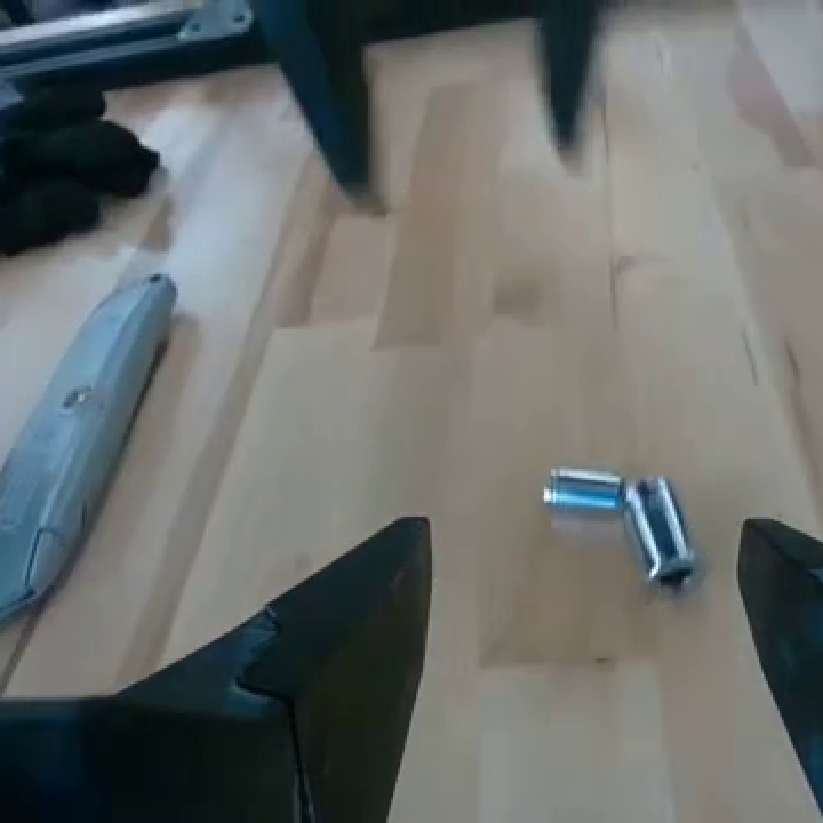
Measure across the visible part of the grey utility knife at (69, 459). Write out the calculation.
Actual size ≈ 3.2 cm
Edge pixels: (21, 435), (108, 479)
Size in pixels = √((108 − 21)² + (479 − 435)²) = 97 px
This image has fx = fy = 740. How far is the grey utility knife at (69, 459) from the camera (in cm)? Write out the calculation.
Depth = focal length × actual size / size in pixels = 740 × 3.2 / 97 = 24.4 cm
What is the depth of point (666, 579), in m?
0.19
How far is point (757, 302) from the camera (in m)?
0.25
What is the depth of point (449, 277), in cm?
29.2
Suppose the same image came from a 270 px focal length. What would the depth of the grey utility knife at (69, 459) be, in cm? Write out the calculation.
Depth = focal length × actual size / size in pixels = 270 × 3.2 / 97 = 8.9 cm
